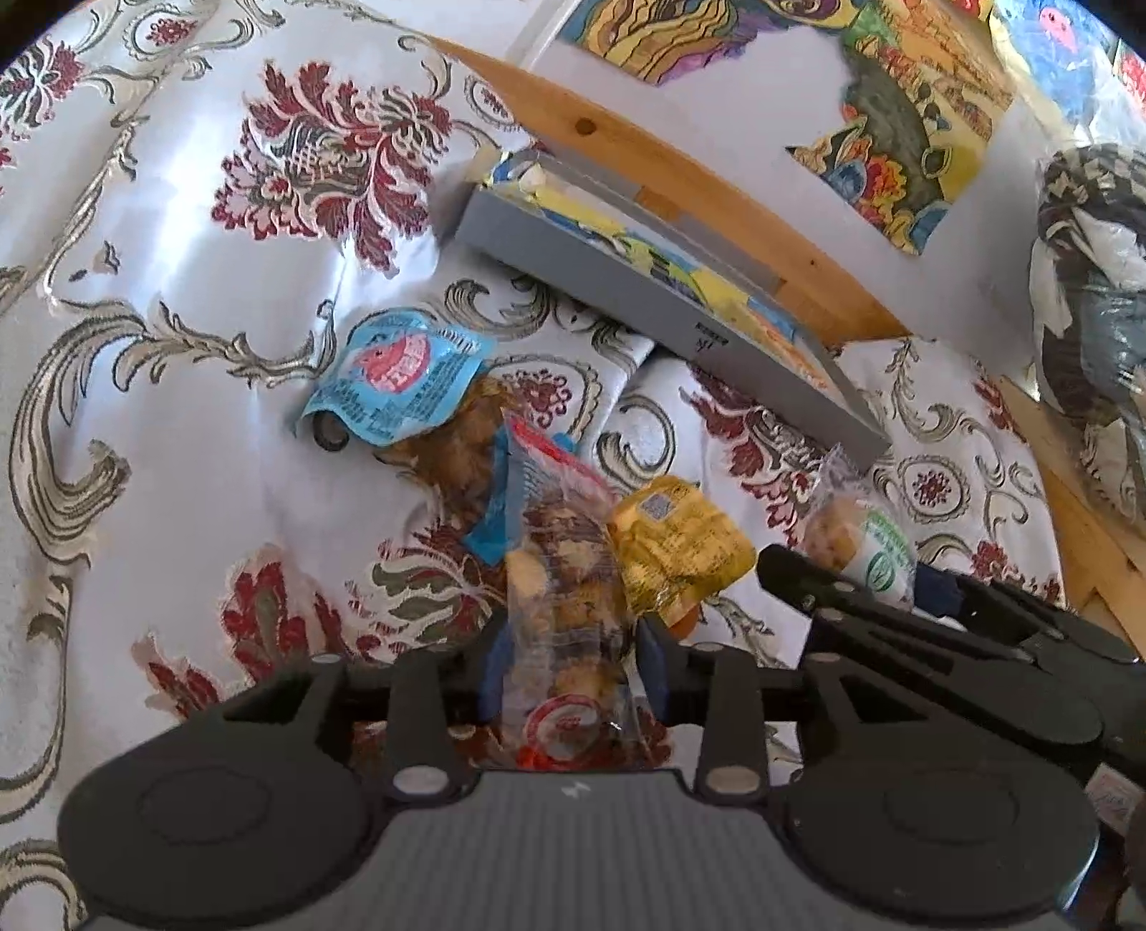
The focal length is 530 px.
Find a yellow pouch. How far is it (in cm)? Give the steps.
Location: (678, 548)
Opposite edges: (632, 495), (706, 597)
Apparent span = sqrt((706 - 632)^2 + (597 - 495)^2) = 126 px
Real span ≈ 5.3 cm
Depth = focal length * real span / apparent span = 530 * 5.3 / 126 = 22.3 cm
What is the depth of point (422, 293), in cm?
27.7
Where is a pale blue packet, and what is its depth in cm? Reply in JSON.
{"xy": [400, 379], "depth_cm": 20.1}
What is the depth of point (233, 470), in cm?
14.0
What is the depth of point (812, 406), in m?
0.34
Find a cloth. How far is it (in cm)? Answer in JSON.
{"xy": [228, 182], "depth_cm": 17.6}
